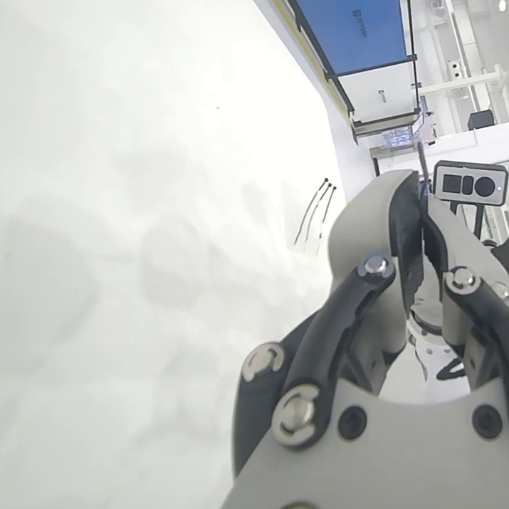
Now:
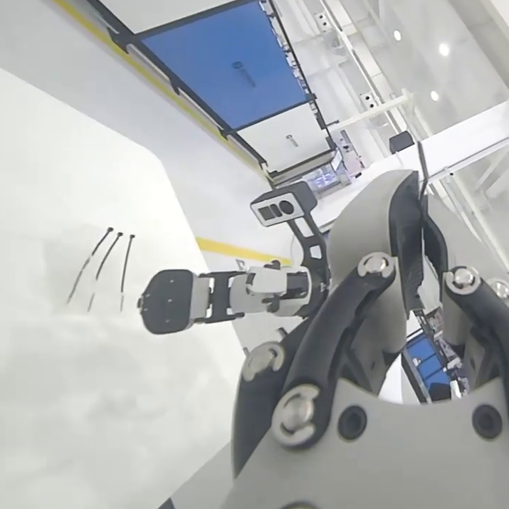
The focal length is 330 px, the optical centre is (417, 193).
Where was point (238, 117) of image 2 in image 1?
[343, 63]
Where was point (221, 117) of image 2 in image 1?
[328, 60]
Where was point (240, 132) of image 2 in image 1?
[340, 77]
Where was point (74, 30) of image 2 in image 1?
out of view
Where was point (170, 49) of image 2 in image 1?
out of view
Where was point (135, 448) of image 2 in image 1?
hidden
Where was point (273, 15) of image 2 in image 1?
out of view
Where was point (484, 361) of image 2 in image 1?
on the gripper
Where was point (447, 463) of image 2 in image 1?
on the gripper
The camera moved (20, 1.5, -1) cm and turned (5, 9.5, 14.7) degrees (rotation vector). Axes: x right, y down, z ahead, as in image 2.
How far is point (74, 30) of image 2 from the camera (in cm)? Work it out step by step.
In image 1: out of view, so can't triangulate
Depth ≈ 151.8 cm
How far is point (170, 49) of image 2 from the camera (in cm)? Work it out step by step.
In image 1: out of view, so can't triangulate
Depth ≈ 205.7 cm
